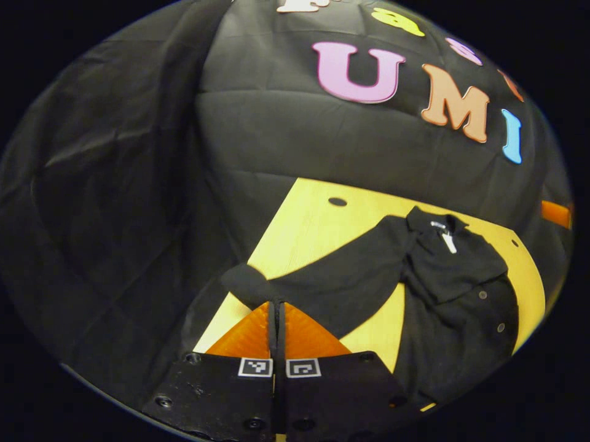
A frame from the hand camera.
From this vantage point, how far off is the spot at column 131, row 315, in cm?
35.7

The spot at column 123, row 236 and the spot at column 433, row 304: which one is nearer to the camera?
spot at column 433, row 304

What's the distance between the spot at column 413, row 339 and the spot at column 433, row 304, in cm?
7.7

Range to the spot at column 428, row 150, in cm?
51.9

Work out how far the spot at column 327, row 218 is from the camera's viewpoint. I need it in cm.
45.1

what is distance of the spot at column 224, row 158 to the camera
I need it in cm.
68.2

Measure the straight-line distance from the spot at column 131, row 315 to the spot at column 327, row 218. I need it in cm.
65.6

